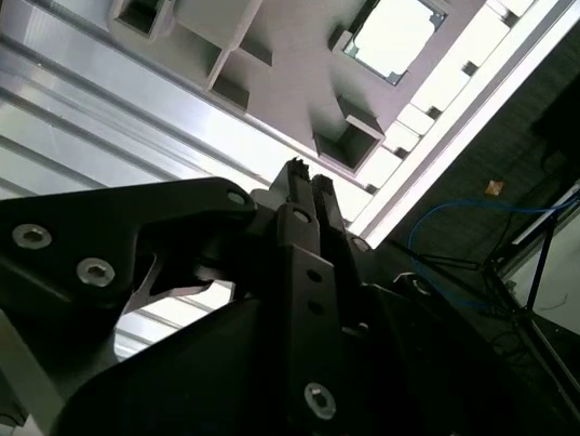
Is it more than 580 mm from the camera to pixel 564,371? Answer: Yes
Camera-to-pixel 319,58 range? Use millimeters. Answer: That's 310 mm.
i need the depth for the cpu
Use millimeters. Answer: Approximately 288 mm.
